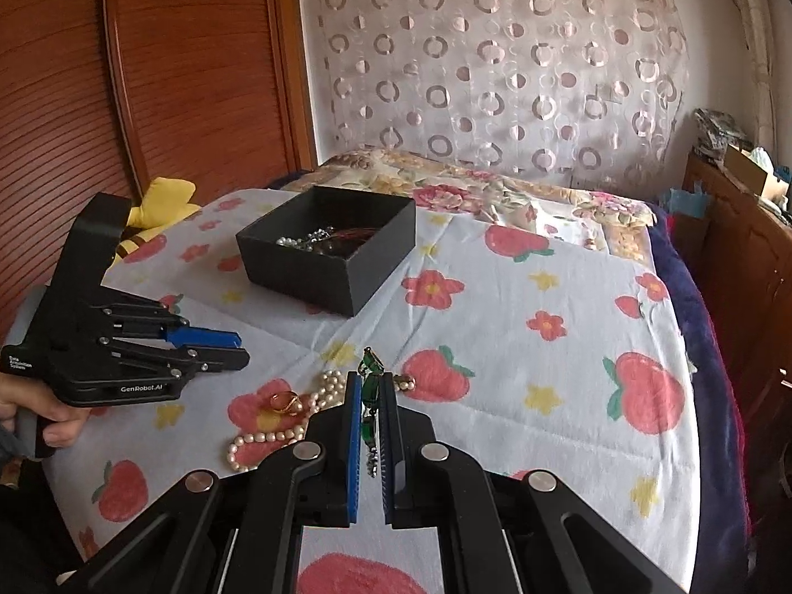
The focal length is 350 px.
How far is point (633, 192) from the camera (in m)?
1.52
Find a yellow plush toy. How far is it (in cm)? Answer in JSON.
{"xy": [164, 207], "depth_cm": 68.6}
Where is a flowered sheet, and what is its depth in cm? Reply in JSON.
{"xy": [593, 220], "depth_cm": 95.8}
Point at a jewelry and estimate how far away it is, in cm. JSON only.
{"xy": [329, 394], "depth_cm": 22.1}
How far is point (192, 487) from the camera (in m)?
0.06
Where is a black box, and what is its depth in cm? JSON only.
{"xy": [332, 283], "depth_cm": 26.8}
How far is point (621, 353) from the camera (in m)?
0.22
